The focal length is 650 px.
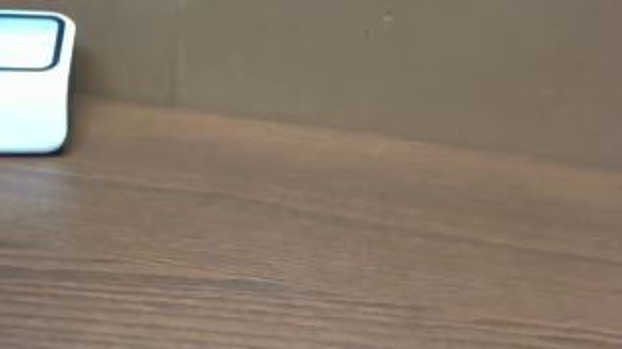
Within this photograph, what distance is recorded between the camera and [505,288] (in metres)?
0.43

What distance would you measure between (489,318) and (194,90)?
364mm

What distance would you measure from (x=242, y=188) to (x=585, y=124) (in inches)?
13.01

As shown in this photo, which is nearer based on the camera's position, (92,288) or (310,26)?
(92,288)

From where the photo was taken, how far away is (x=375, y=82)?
24.15 inches

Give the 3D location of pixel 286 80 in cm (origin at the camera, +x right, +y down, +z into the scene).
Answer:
(-2.5, -9.1, 62.1)

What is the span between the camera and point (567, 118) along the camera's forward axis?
2.007ft

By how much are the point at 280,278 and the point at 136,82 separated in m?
0.31

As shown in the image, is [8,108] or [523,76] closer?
[8,108]

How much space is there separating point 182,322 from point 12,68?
0.883ft

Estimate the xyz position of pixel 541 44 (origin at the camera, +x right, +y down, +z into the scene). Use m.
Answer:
(0.204, -0.116, 0.582)

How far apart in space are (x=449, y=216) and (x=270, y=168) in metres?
0.15

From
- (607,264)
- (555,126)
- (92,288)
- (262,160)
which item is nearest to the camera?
(92,288)

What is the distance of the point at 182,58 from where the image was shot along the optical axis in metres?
0.62

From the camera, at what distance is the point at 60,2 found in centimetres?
60.7

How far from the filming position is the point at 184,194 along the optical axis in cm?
49.3

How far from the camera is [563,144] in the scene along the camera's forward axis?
0.62 m

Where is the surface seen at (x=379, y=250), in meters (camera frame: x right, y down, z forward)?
(0.047, 0.052, 0.457)

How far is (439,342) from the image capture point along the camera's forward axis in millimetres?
381

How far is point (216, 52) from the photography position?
615mm

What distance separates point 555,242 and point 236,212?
23.9 cm

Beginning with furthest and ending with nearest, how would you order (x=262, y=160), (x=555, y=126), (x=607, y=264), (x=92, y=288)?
(x=555, y=126) → (x=262, y=160) → (x=607, y=264) → (x=92, y=288)

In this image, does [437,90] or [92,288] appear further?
[437,90]
